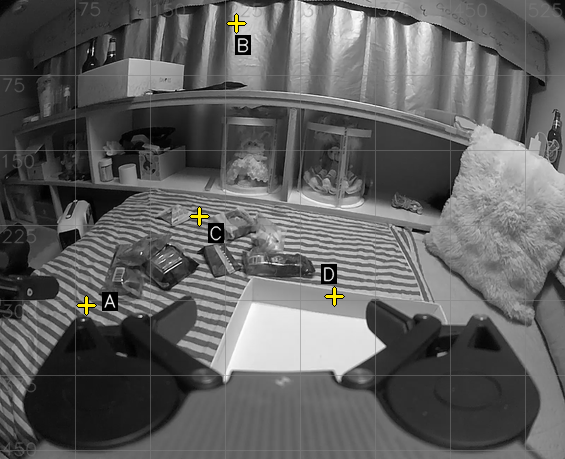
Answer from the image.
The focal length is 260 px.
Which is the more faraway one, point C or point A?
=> point C
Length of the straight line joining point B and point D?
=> 0.961 m
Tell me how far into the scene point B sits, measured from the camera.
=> 0.703 m
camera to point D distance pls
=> 0.399 m
